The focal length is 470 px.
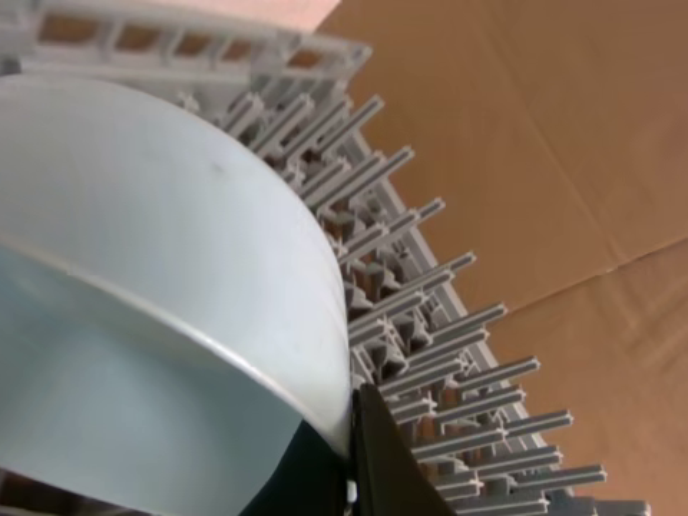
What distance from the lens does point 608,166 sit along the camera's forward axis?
1.413ft

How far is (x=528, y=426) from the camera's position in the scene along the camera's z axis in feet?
1.358

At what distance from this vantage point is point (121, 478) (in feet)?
0.445

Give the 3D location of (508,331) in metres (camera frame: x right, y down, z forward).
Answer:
(0.181, 0.081, 0.516)

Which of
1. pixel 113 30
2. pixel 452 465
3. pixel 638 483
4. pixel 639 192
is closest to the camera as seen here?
pixel 113 30

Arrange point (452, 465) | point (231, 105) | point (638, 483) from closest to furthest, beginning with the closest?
point (231, 105)
point (452, 465)
point (638, 483)

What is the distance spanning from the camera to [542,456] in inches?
15.29

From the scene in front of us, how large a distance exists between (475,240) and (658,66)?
0.222 metres

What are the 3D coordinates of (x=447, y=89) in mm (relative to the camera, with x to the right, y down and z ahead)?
(109, -178, 490)

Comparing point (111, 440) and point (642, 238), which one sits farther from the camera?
point (642, 238)

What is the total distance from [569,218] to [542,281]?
70mm

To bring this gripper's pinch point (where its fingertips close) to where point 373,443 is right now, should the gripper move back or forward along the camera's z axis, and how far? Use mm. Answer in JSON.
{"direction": "back", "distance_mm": 26}

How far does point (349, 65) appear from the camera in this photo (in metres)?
0.433

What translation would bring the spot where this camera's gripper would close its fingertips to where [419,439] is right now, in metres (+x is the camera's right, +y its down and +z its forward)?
(0.061, 0.109, 0.273)

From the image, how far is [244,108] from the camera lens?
0.333m

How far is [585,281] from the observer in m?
0.463

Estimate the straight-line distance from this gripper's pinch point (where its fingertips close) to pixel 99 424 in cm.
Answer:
8.5

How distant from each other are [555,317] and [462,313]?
0.330 feet

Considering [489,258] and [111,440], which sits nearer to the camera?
[111,440]

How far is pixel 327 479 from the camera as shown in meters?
0.060

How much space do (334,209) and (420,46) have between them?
213mm

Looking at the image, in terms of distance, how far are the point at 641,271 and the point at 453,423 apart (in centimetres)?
22.8

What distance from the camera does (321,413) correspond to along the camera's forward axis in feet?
0.237

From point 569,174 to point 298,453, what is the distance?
1.498ft

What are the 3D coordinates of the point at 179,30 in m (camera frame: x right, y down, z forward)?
(-0.099, -0.137, 0.276)

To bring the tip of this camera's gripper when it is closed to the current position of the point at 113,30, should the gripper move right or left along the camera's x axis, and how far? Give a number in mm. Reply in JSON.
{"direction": "left", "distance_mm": 120}

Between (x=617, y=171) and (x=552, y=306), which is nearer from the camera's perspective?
(x=617, y=171)
